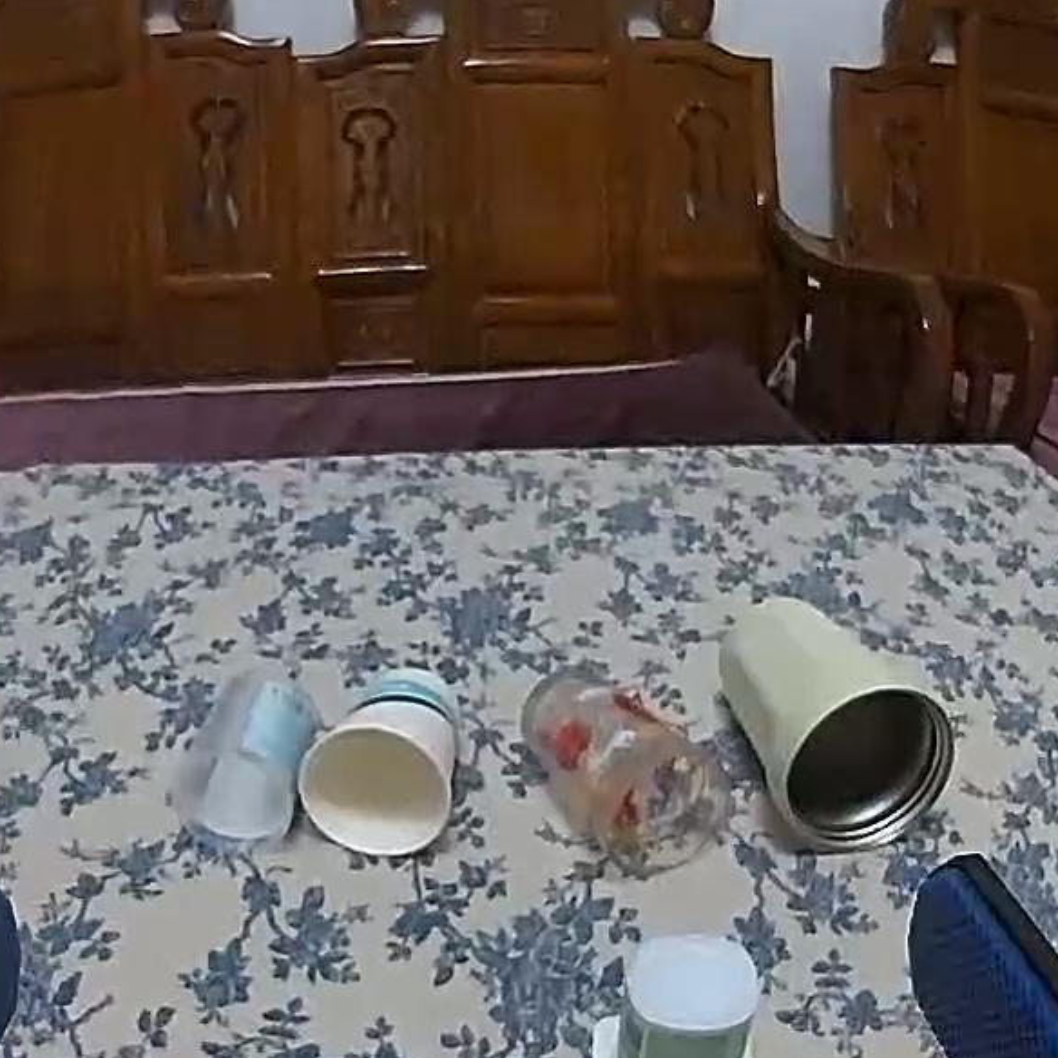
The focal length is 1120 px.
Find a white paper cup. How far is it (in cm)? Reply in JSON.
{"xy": [374, 781], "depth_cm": 50.7}
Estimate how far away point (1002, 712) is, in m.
0.611
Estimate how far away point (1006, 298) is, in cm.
108.2
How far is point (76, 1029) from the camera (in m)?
0.412
